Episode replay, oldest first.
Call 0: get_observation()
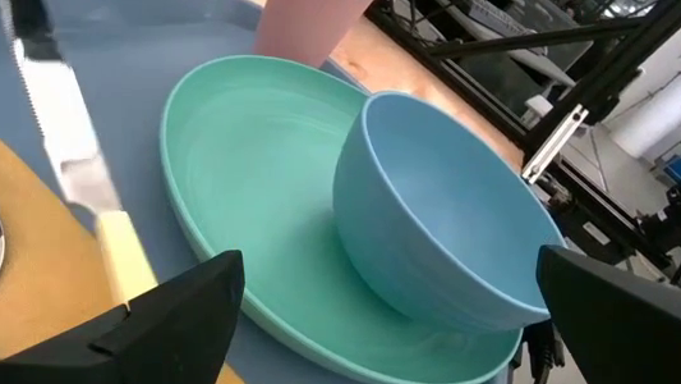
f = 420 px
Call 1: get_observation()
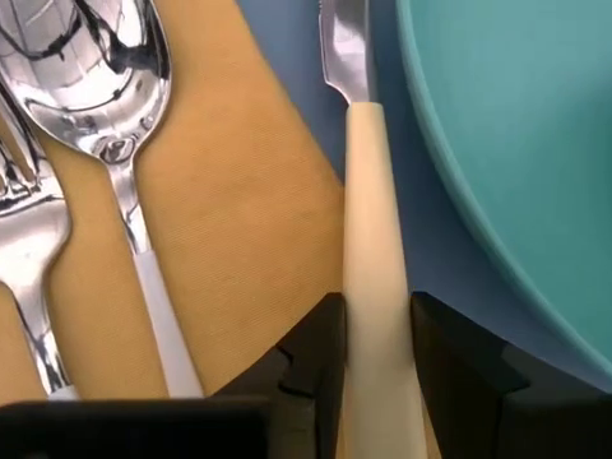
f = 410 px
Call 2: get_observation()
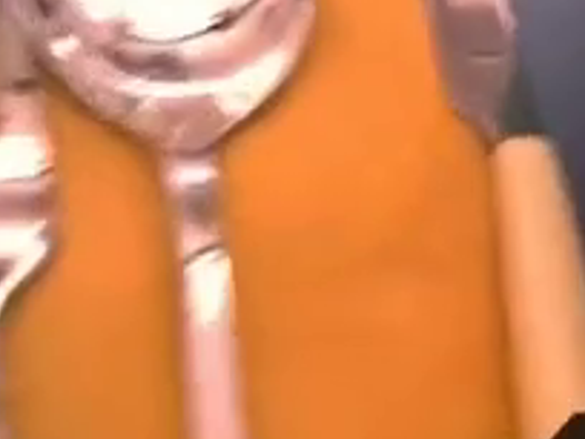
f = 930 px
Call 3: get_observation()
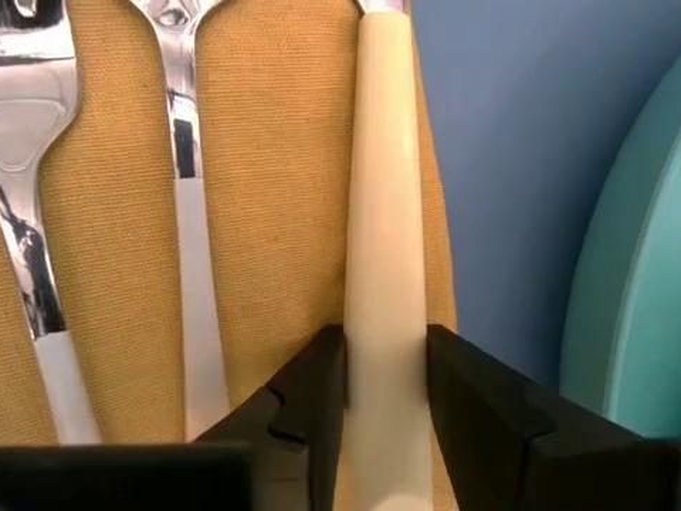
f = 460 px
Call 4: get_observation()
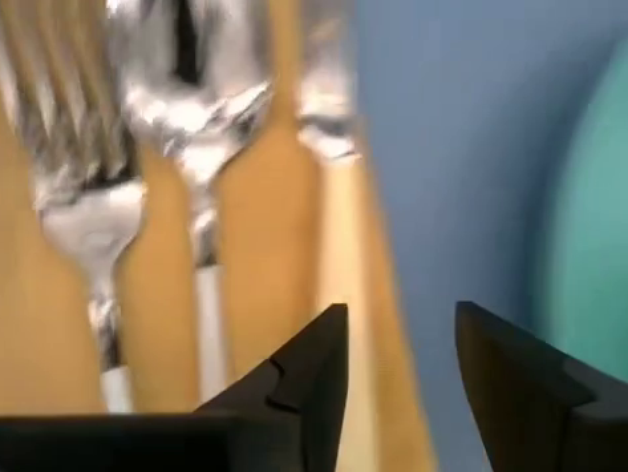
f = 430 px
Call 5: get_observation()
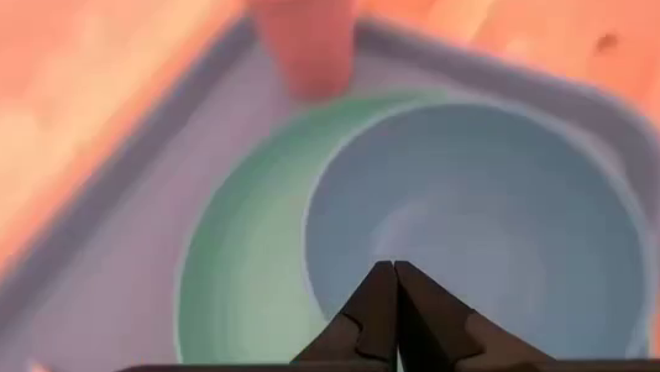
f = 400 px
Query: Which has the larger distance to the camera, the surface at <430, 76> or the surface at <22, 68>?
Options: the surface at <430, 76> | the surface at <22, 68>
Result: the surface at <22, 68>
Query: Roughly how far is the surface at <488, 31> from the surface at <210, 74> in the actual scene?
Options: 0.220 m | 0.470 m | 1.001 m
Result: 0.220 m
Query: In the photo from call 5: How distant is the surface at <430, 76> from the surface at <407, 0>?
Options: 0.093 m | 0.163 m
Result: 0.093 m
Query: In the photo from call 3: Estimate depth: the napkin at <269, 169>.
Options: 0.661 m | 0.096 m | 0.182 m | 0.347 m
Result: 0.096 m
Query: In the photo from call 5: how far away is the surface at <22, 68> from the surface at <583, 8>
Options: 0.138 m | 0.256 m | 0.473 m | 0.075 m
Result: 0.473 m
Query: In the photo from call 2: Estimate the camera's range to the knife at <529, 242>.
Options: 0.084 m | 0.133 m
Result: 0.133 m
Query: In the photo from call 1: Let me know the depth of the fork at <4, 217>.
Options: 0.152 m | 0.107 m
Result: 0.107 m
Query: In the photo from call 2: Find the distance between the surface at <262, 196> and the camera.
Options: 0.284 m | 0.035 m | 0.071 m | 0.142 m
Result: 0.142 m
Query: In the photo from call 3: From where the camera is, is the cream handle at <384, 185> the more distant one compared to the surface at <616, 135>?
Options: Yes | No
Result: No
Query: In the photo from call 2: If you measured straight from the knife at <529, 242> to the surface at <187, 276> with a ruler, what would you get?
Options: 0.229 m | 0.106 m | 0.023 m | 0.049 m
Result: 0.049 m
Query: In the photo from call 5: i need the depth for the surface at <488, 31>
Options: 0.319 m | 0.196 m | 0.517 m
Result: 0.319 m
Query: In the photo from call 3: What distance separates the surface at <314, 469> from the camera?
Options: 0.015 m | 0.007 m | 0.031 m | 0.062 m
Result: 0.062 m
